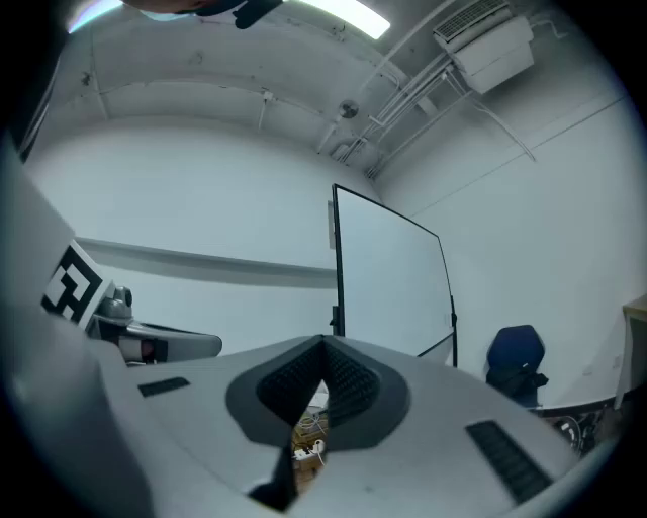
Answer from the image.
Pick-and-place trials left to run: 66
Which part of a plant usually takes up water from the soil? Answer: The roots
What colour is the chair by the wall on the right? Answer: Dark blue
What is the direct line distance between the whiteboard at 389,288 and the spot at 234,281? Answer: 101.3 centimeters
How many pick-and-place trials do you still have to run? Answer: I have 66 pick-and-place trials left to run.
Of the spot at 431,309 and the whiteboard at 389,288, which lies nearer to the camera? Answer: the whiteboard at 389,288
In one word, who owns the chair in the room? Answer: Unknown
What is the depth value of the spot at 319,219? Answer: 143.9 centimeters
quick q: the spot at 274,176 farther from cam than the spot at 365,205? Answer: yes
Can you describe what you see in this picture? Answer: A wide-angle view over a light grey gripper shows a room with white walls, a framed board on a stand, a chair, and pipes and an air conditioning unit up by the ceiling.
